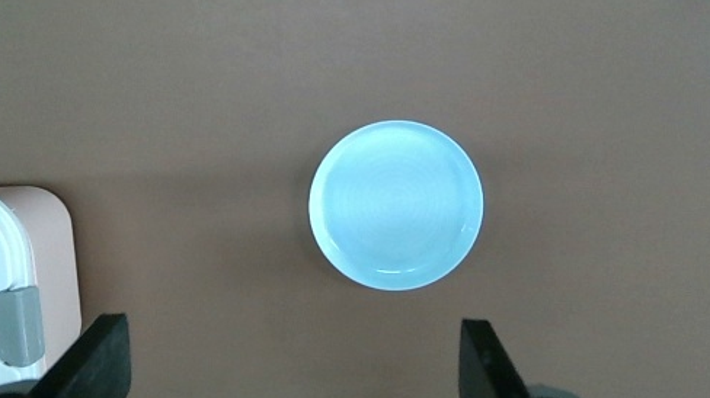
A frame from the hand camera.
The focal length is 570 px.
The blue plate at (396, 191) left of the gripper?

No

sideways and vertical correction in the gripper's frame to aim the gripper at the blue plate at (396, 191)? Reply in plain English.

The in-plane displacement from the gripper axis to the blue plate at (396, 191) amounts to 0.079 m right and 0.060 m down.

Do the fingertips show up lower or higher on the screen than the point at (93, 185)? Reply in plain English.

In the picture, the fingertips appear lower than the point at (93, 185).

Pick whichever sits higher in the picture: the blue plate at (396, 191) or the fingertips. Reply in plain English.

The blue plate at (396, 191) is higher in the picture.

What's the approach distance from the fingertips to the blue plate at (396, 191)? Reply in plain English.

Counting only the direction the gripper points, the blue plate at (396, 191) is ahead of the jaw tips by 0.438 m.

